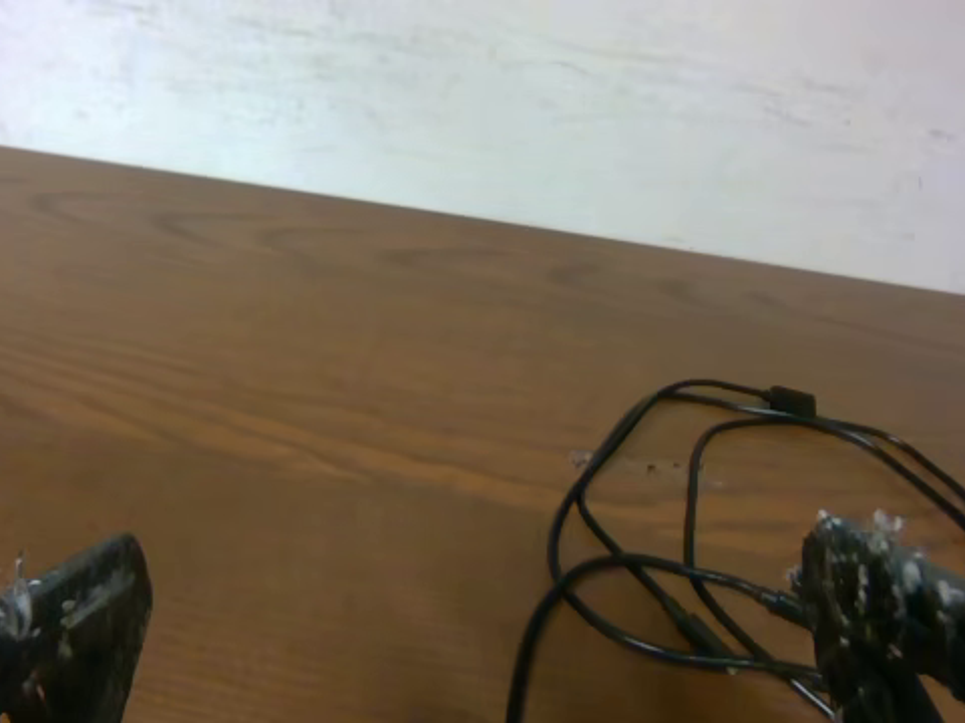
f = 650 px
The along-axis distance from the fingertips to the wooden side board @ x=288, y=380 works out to 264 millimetres.
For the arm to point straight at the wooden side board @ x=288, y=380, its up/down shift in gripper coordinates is 96 millimetres down.
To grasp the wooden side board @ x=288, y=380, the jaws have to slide left.
